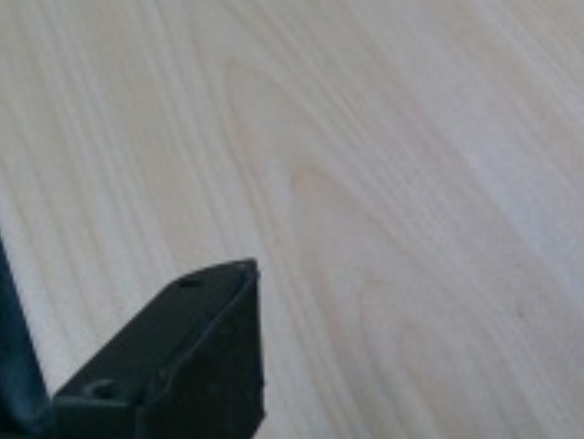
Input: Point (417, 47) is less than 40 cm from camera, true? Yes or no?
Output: yes
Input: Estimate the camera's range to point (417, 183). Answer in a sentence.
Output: The depth is 17.5 cm.
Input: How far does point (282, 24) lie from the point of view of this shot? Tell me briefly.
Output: Depth: 21.5 cm.
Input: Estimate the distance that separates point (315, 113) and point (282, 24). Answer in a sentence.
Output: It comes to 3.7 cm.
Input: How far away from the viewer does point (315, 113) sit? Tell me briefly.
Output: Maybe 19.3 cm.
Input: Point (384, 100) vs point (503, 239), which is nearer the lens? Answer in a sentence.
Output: That would be point (503, 239).
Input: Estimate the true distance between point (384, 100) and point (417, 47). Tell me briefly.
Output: About 2.2 cm, straight-line.
